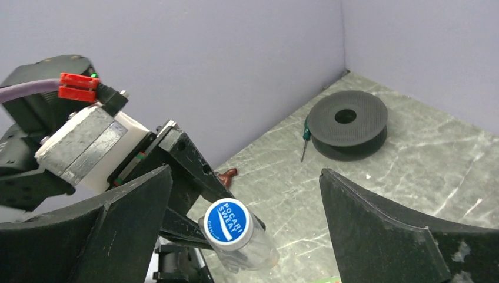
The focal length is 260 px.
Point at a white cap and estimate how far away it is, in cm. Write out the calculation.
Location: (228, 223)
Edge pixels: (228, 198), (228, 250)
Apparent size = 250 − 198 = 52 px
Physical size ≈ 3.2 cm
Distance = focal length × physical size / apparent size = 260 × 3.2 / 52 = 16.0 cm
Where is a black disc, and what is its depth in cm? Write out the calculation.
Location: (349, 116)
Edge pixels: (308, 125), (386, 125)
Apparent size = 386 − 308 = 78 px
Physical size ≈ 18.7 cm
Distance = focal length × physical size / apparent size = 260 × 18.7 / 78 = 62.3 cm
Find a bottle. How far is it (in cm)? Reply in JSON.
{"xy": [243, 246], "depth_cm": 16.7}
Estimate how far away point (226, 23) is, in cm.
61.4
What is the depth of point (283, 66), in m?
0.760
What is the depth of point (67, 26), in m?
0.470
